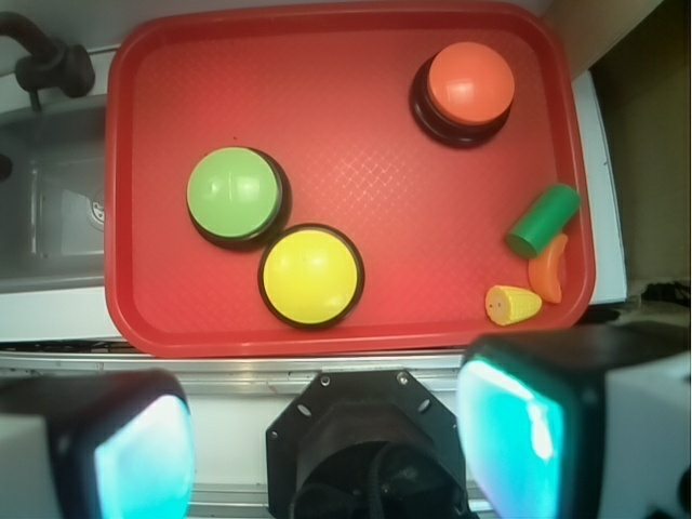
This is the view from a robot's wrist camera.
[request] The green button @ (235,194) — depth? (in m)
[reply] 0.277 meters from the camera.
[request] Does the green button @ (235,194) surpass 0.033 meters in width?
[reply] Yep
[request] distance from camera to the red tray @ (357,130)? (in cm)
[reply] Depth: 31.0 centimeters.
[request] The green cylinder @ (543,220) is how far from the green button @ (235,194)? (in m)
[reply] I get 0.245 meters.
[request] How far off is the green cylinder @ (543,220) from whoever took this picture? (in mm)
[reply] That's 278 millimeters.
